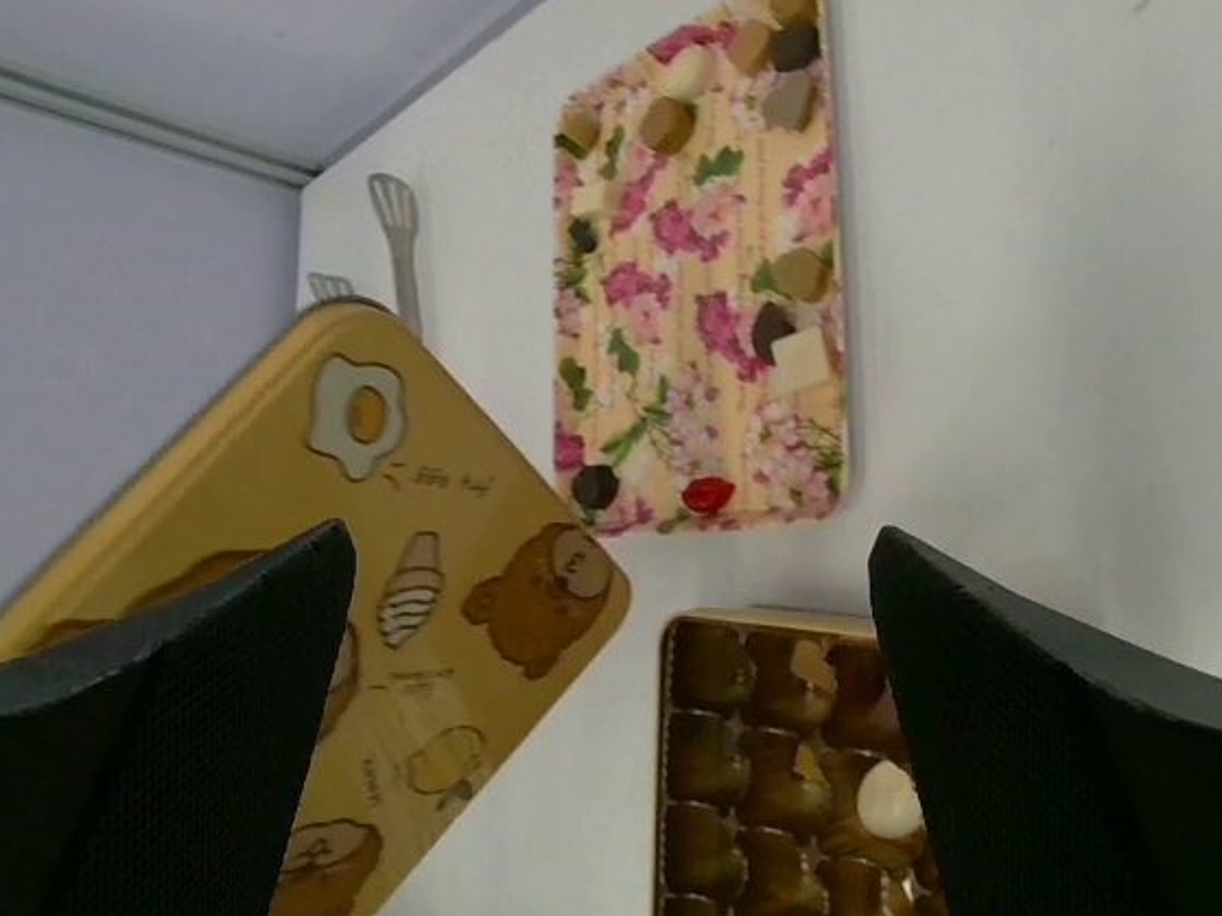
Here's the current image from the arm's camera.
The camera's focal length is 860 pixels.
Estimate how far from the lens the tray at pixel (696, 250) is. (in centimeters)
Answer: 48.8 cm
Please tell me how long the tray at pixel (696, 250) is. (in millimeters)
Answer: 293 mm
